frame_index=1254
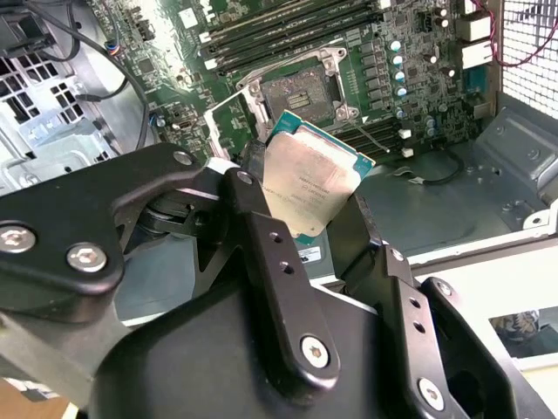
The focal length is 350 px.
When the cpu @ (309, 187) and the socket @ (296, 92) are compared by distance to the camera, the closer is the cpu.
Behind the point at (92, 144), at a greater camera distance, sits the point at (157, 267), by 2.9 inches.
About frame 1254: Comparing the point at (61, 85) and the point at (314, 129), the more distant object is the point at (61, 85).
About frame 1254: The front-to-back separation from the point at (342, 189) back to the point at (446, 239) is 4.0 inches.
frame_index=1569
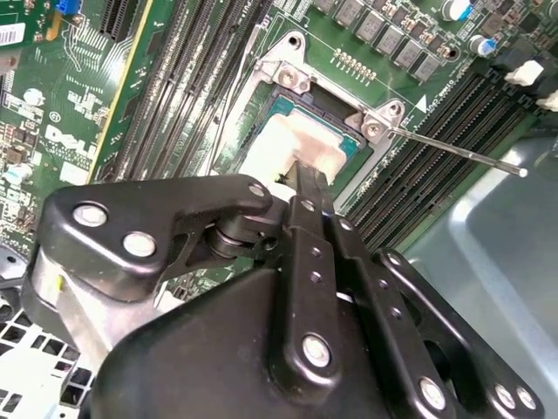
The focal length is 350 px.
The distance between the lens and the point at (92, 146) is 6.9 inches.
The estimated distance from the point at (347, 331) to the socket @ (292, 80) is 4.4 inches.
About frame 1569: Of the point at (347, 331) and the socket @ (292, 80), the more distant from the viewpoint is the socket @ (292, 80).
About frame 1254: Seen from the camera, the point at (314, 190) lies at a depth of 5.8 inches.
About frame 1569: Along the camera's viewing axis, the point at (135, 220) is 2.9 inches out.
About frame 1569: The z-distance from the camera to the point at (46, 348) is 9.5 inches.
